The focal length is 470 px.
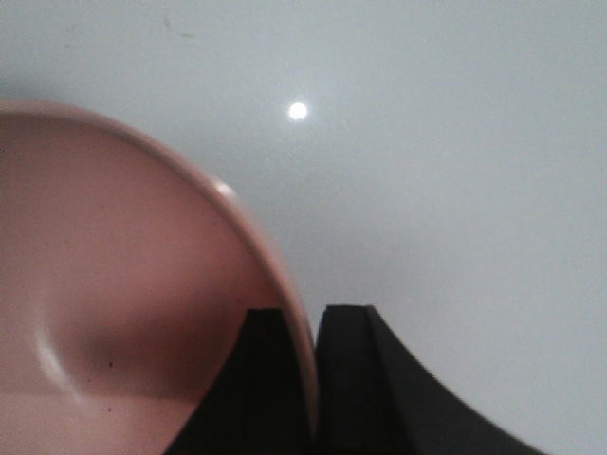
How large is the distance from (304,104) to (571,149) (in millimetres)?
181

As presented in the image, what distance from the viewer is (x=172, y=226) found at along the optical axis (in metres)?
0.144

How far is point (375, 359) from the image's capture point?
3.61 inches

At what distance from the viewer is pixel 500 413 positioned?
0.265 metres

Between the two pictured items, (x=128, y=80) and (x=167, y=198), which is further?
(x=128, y=80)

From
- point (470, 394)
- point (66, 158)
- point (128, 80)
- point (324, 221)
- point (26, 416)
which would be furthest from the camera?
point (128, 80)

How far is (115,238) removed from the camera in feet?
0.485

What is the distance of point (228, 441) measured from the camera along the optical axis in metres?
0.070

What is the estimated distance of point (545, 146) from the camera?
0.313 meters

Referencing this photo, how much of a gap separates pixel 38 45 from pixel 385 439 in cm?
39.6

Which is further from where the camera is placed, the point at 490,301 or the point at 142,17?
the point at 142,17

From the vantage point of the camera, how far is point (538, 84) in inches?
12.90

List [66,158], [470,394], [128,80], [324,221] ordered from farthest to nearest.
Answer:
1. [128,80]
2. [324,221]
3. [470,394]
4. [66,158]

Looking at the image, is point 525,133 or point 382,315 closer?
point 382,315

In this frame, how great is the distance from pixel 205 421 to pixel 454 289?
0.239 meters

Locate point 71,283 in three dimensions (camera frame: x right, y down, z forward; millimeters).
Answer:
(-76, 22, 157)

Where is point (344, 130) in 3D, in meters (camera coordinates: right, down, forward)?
(0.031, -0.060, 0.326)

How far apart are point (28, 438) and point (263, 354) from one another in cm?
10.5

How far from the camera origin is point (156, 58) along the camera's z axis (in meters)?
0.354

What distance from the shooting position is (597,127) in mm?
315

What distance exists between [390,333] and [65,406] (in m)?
0.120

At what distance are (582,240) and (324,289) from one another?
6.42 inches

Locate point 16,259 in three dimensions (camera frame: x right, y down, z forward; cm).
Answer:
(-8.9, 1.3, 14.8)
